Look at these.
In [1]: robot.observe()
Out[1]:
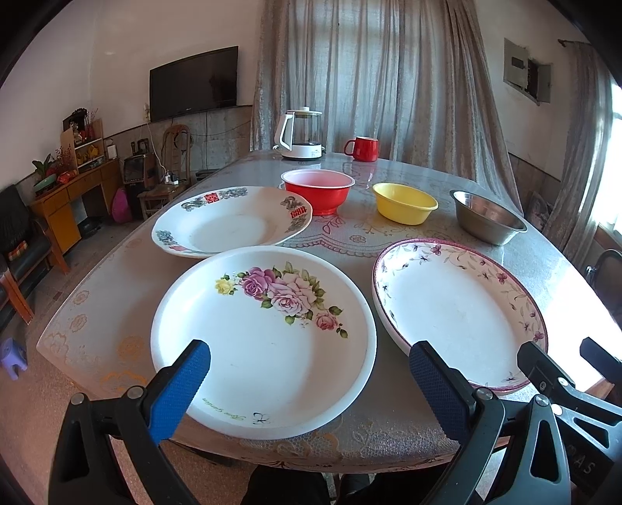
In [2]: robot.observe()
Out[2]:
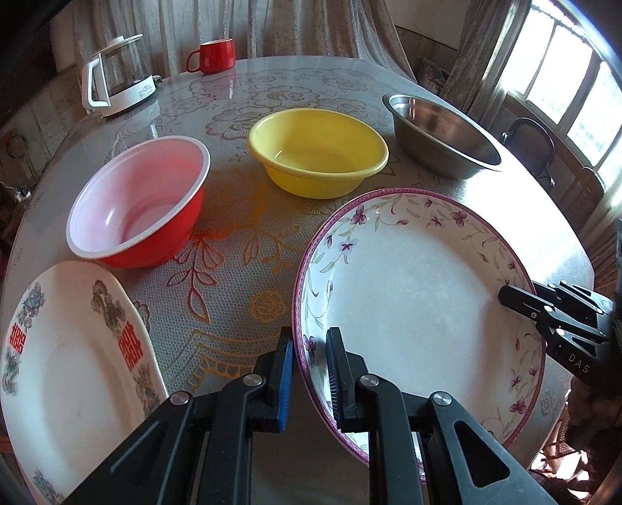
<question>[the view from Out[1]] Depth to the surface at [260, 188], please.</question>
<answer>13.5 inches</answer>
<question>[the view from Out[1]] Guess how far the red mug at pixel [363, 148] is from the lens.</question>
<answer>28.7 inches</answer>
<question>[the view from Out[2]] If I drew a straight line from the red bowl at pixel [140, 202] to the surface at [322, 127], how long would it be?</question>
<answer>7.1 inches</answer>
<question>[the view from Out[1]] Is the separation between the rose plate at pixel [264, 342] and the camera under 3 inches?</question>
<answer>No</answer>
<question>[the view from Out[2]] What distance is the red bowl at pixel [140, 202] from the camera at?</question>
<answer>6.3 inches</answer>
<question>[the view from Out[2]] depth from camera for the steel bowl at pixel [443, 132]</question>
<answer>10.0 inches</answer>
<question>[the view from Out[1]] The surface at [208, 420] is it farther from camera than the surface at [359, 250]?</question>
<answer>No</answer>
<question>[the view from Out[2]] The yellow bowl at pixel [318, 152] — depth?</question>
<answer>8.4 inches</answer>
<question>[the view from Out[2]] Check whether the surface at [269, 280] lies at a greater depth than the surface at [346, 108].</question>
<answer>No</answer>
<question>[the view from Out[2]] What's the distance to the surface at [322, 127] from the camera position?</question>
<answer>8.0 inches</answer>
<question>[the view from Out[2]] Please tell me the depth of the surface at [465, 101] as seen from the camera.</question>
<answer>56.5 inches</answer>
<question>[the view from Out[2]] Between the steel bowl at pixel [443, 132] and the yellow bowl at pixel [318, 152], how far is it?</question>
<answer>7.8 inches</answer>
